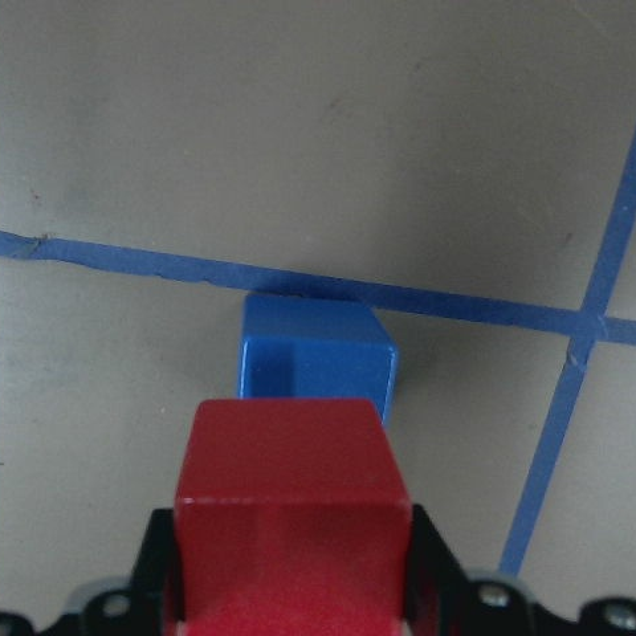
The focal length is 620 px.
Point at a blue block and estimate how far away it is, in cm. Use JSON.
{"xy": [306, 347], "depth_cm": 19.2}
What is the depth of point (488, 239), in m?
0.231
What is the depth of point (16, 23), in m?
0.210
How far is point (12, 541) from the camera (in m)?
0.272
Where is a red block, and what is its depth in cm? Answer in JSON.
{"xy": [294, 504], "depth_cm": 12.6}
